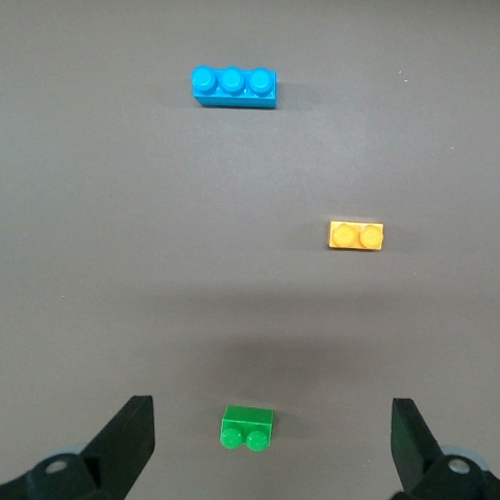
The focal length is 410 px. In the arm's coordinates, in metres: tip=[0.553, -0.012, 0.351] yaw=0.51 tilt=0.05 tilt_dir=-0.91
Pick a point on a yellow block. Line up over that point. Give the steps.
Yellow block: at (346, 234)
Going straight down, the gripper lands at: (290, 265)
Gap right in the picture ≈ 0.066 m
Gap up in the picture ≈ 0.042 m
Picture right, in the arm's axes = (cos(yaw), sin(yaw)) = (cos(0.51), sin(0.51)) = (0.873, 0.488)
Picture up, in the arm's axes = (-sin(yaw), cos(yaw)) = (-0.488, 0.873)
Move = gap right · picture right + gap up · picture up = 0.066 · (0.873, 0.488) + 0.042 · (-0.488, 0.873) = (0.037, 0.069) m
Goal = tip + move = (0.553, -0.012) + (0.037, 0.069) = (0.590, 0.057) m
Distance to move = √(0.037² + 0.069²) = 0.078 m
Lined up before moving (within 0.02 m)? 0.078 ≥ 0.02, so no
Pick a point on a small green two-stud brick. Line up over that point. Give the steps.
Small green two-stud brick: at (245, 424)
Going straight down, the gripper lands at: (290, 265)
Gap right in the picture ≈ -0.059 m
Gap up in the picture ≈ -0.192 m
Picture right, in the arm's axes = (cos(yaw), sin(yaw)) = (cos(0.51), sin(0.51)) = (0.873, 0.488)
Picture up, in the arm's axes = (-sin(yaw), cos(yaw)) = (-0.488, 0.873)
Move = gap right · picture right + gap up · picture up = -0.059 · (0.873, 0.488) + (-0.192) · (-0.488, 0.873) = (0.042, -0.196) m
Goal = tip + move = (0.553, -0.012) + (0.042, -0.196) = (0.595, -0.208) m
Distance to move = √(0.042² + (-0.196)²) = 0.200 m
Lined up before moving (within 0.02 m)? 0.200 ≥ 0.02, so no
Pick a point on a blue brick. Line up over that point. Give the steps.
Blue brick: at (230, 88)
Going straight down, the gripper lands at: (290, 265)
Gap right in the picture ≈ -0.063 m
Gap up in the picture ≈ 0.209 m
Picture right, in the arm's axes = (cos(yaw), sin(yaw)) = (cos(0.51), sin(0.51)) = (0.873, 0.488)
Picture up, in the arm's axes = (-sin(yaw), cos(yaw)) = (-0.488, 0.873)
Move = gap right · picture right + gap up · picture up = -0.063 · (0.873, 0.488) + 0.209 · (-0.488, 0.873) = (-0.157, 0.152) m
Goal = tip + move = (0.553, -0.012) + (-0.157, 0.152) = (0.396, 0.140) m
Distance to move = √((-0.157)² + 0.152²) = 0.219 m
Lined up before moving (within 0.02 m)? 0.219 ≥ 0.02, so no
